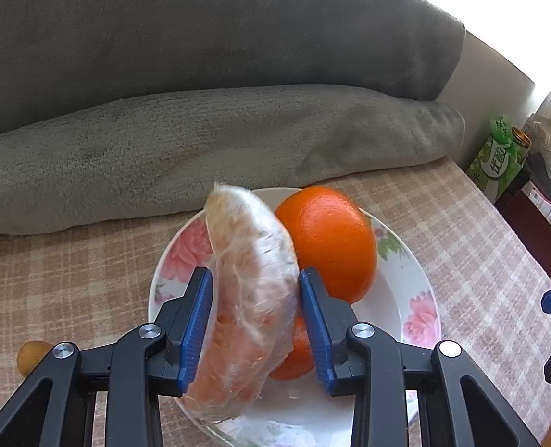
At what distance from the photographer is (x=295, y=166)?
0.803ft

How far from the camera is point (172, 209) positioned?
0.21 metres

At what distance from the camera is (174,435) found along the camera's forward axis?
125mm

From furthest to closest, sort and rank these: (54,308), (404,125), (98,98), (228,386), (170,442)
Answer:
(404,125)
(98,98)
(54,308)
(170,442)
(228,386)

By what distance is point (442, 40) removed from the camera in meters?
0.26

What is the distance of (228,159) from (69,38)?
0.15m

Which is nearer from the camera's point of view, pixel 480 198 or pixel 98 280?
pixel 98 280

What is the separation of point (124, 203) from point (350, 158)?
207 millimetres

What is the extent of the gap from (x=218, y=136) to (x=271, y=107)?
0.159 ft

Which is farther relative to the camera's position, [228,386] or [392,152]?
[392,152]

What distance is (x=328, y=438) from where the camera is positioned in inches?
4.74

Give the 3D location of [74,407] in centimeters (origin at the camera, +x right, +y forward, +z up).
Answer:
(-4.8, 5.0, -4.8)

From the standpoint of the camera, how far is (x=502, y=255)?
0.915 ft

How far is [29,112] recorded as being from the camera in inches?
5.54

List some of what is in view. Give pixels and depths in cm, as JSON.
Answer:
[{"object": "big orange", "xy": [327, 243], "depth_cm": 15.2}, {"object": "flowered plate", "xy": [402, 303], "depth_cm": 18.7}]

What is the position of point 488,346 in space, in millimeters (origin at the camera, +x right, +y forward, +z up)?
(190, 196, -113)

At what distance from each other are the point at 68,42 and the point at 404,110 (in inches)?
12.81

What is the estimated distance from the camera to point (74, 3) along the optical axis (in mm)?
108
